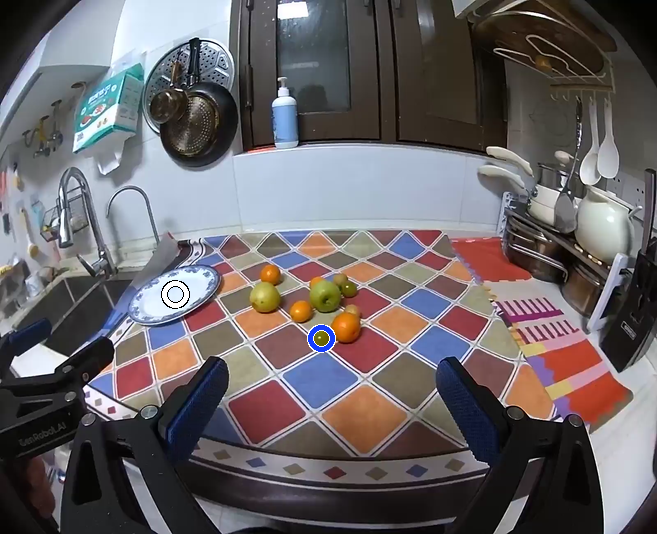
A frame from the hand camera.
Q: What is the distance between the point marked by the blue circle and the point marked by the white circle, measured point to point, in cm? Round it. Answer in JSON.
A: {"value_cm": 34}
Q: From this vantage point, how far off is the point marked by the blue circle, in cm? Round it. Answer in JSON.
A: {"value_cm": 33}
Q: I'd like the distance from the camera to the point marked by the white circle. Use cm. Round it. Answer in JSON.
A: {"value_cm": 45}
